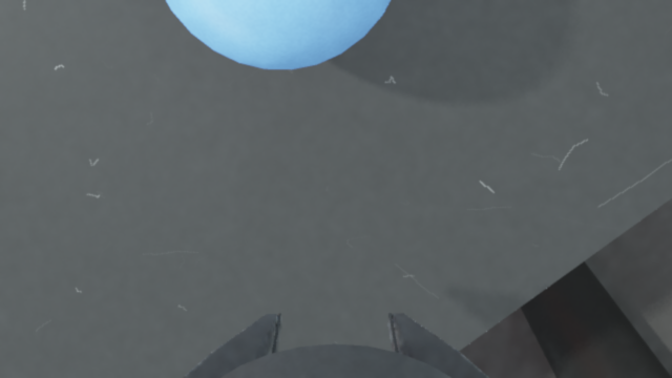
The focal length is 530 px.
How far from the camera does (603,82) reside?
0.166 metres

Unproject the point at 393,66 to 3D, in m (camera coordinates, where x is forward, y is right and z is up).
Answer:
(0.161, 0.017, 0.037)

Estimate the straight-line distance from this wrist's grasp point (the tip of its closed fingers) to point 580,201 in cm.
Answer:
10.2

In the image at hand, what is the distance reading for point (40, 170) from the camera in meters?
0.172

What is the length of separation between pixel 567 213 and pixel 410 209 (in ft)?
0.187

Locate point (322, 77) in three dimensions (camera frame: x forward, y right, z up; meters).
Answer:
(0.161, -0.004, 0.034)

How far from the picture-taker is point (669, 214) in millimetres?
604

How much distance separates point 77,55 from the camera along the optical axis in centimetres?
15.5

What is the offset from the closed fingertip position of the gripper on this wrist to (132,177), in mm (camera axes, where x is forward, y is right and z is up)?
(32, -67, 39)

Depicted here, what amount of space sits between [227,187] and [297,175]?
0.024m

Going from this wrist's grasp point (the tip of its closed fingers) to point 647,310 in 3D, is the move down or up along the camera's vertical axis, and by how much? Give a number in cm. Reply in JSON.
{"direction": "down", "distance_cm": 9.2}

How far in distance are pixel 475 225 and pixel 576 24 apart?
7.3 cm

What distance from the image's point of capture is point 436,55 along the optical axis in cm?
15.9

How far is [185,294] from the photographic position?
19.9 cm

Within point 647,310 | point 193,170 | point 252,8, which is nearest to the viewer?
point 252,8

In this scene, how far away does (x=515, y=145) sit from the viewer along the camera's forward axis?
175 mm

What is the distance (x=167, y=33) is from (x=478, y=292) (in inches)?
5.68

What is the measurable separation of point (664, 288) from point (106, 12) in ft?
1.959

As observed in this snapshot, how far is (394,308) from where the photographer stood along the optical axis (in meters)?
0.207

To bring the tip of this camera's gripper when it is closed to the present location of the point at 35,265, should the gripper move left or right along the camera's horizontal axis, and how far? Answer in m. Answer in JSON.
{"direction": "left", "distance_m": 0.108}

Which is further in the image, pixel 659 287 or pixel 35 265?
pixel 659 287

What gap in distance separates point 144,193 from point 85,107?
0.033 meters

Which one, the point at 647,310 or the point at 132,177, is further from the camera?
the point at 647,310

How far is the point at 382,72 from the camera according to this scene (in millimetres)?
161

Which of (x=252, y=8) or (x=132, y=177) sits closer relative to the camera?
(x=252, y=8)

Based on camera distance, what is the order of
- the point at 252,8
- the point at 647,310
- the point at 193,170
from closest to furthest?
the point at 252,8 < the point at 193,170 < the point at 647,310

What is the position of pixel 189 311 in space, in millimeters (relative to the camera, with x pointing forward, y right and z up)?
(204, -57, -47)
